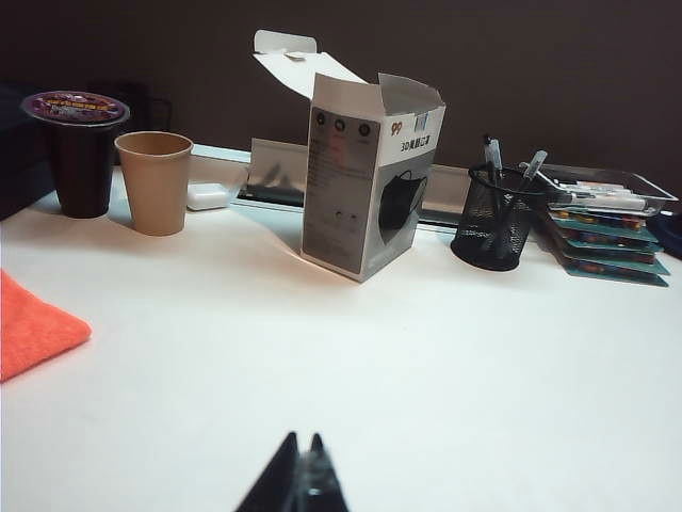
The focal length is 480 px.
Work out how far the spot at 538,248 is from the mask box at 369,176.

30.4 centimetres

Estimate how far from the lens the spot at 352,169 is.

44.8 centimetres

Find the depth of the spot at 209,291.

44.6 centimetres

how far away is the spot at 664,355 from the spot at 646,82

40.9 centimetres

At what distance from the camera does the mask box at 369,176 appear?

44.2 centimetres

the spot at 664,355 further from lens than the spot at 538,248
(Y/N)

N

